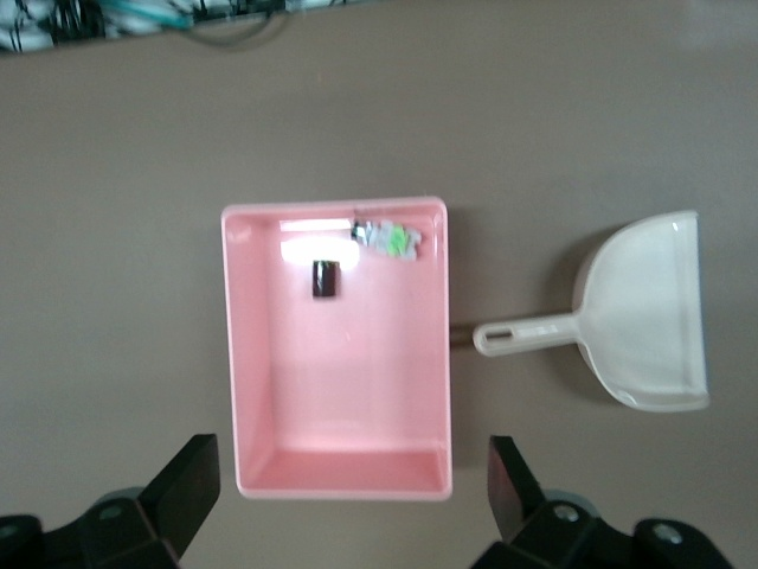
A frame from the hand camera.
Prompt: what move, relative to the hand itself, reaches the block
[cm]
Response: 6.1 cm left / 3.7 cm up / 41.7 cm forward

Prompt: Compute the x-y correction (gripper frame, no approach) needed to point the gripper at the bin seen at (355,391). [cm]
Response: 2.5 cm left / 10.8 cm down

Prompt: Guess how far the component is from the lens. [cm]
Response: about 56.8 cm

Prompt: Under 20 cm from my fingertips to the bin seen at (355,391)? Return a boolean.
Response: false

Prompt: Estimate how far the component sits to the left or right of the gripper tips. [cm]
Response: 1.7 cm right

